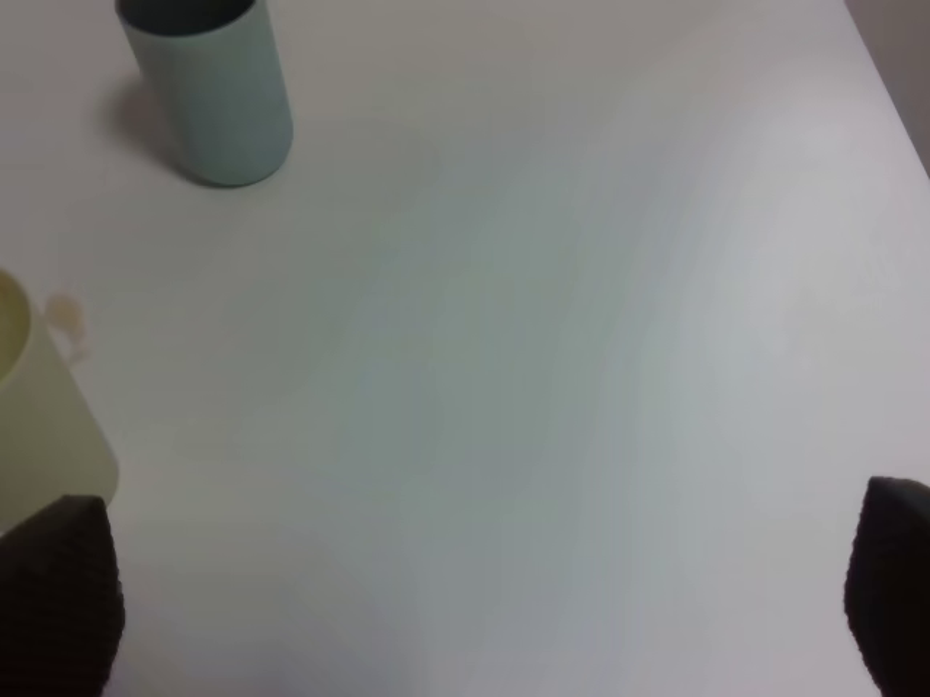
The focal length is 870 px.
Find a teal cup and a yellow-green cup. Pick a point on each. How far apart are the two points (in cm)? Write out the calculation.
Teal cup: at (211, 87), depth ≈ 40.7 cm
Yellow-green cup: at (37, 421), depth ≈ 29.1 cm
Difference in the image plane ≈ 14.7 cm
Depth difference = 40.7 - 29.1 = 11.6 cm
Straight-line distance = √(difference in the image plane² + depth difference²) = √(14.7² + 11.6²) = 18.7 cm
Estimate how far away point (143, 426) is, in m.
0.384
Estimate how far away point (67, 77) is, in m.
0.530
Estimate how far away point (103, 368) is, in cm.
40.3
